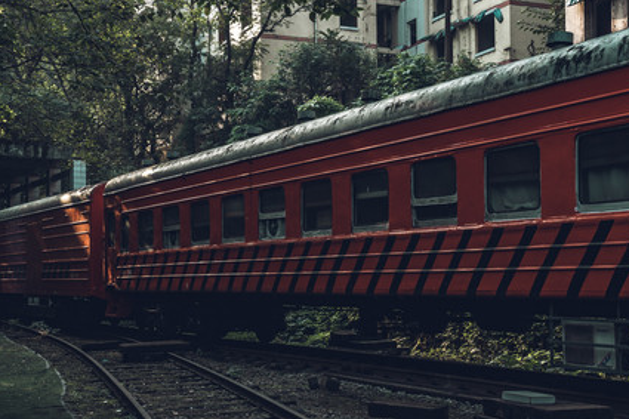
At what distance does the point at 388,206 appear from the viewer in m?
9.37

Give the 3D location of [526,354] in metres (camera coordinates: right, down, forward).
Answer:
(3.07, 2.11, 11.86)

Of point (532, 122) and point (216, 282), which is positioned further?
point (216, 282)

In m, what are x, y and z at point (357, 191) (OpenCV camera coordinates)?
(0.52, -0.21, 9.91)

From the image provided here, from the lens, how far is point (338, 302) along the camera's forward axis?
1051cm

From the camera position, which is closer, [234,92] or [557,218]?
[557,218]

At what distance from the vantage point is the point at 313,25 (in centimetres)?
3552

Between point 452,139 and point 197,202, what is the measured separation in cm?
579

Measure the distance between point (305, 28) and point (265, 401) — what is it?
29380mm

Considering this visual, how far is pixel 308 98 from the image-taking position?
89.1 ft

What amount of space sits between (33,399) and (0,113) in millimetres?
6310

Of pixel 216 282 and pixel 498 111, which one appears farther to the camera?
pixel 216 282

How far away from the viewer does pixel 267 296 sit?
11.5 m

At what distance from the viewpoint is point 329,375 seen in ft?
32.8

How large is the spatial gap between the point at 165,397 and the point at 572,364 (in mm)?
4335

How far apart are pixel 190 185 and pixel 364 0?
2611 cm

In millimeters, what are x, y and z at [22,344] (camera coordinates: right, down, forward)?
(-5893, 2721, 16040)

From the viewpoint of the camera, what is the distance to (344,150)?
1004 cm

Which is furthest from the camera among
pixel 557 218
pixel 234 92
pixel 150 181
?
pixel 234 92

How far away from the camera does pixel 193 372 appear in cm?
1070

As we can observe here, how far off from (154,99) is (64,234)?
1348 cm

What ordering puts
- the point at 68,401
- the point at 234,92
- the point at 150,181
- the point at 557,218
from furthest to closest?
the point at 234,92
the point at 150,181
the point at 68,401
the point at 557,218

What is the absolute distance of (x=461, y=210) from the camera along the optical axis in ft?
27.5
